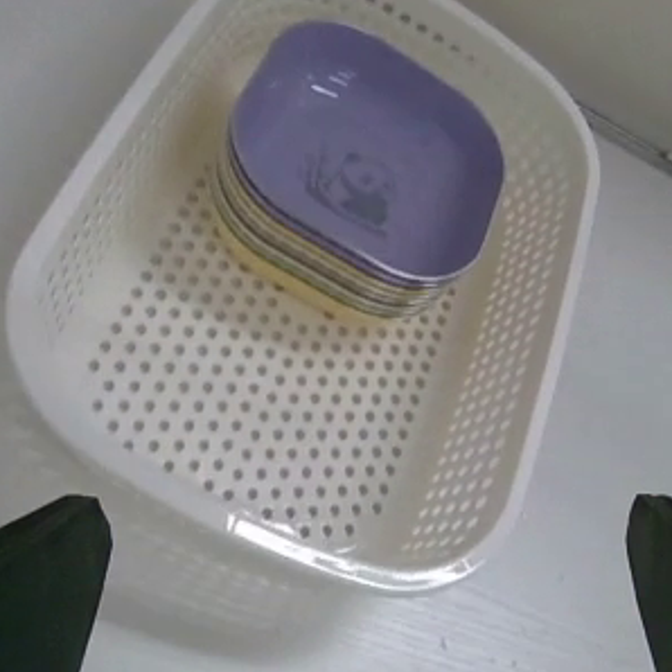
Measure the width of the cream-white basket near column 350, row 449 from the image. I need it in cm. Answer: Something like 24 cm.
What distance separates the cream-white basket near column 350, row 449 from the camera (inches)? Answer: 19 in.
